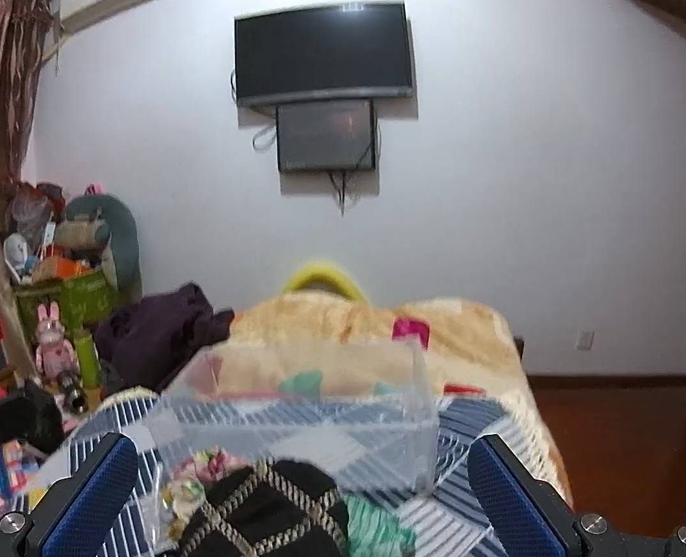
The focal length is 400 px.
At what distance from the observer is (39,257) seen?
147.5cm

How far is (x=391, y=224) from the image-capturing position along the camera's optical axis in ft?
5.371

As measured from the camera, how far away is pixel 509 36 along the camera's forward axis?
138.3cm

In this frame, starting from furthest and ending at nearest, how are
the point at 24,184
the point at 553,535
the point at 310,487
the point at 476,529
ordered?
the point at 24,184 → the point at 476,529 → the point at 310,487 → the point at 553,535

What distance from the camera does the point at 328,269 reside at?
1694 millimetres

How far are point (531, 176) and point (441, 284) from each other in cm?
62.3

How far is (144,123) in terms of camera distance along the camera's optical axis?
1.640 m

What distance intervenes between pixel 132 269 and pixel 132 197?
367 millimetres

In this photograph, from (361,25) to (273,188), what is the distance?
80.8 cm

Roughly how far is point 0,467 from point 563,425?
6.244ft

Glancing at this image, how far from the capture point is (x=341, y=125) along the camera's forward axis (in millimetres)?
1496

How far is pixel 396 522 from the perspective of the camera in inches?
8.79

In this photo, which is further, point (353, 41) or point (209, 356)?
point (353, 41)

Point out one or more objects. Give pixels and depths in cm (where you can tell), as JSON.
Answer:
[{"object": "clear plastic box", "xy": [312, 411]}, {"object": "beige plush blanket", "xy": [351, 322], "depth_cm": 90.4}, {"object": "clear bag", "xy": [197, 476]}, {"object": "TV", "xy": [322, 53], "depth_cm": 143.4}]

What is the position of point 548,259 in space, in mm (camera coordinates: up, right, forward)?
(107, 908, 1583)

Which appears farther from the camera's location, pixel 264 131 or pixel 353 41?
pixel 264 131

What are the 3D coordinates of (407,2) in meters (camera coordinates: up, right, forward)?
(1.207, 0.312, 1.403)

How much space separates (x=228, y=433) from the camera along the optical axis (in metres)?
0.292
